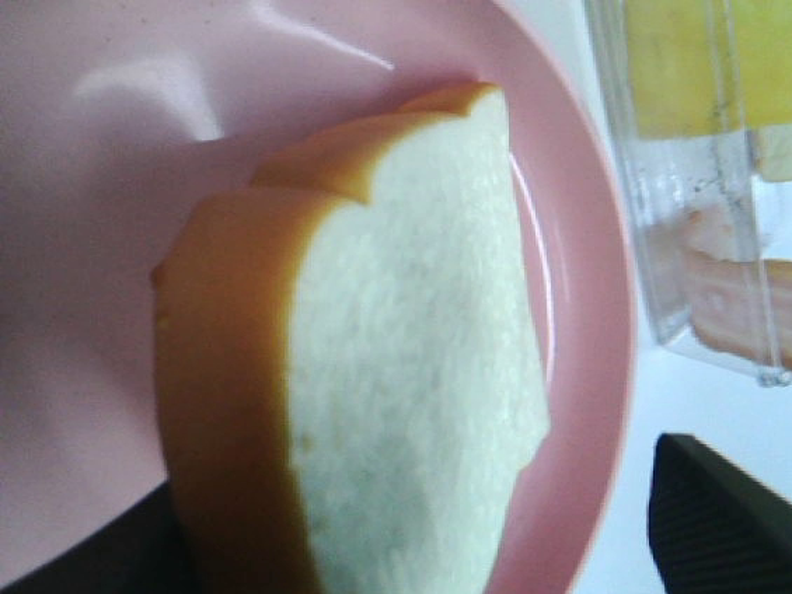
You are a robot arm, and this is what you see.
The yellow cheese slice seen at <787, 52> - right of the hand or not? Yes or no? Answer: yes
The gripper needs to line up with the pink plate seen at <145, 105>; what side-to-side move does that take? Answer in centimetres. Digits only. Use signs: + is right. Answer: -6.1
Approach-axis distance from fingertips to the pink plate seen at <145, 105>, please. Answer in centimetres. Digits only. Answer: 4.7
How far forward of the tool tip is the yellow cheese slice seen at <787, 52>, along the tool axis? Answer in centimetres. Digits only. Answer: 11.3
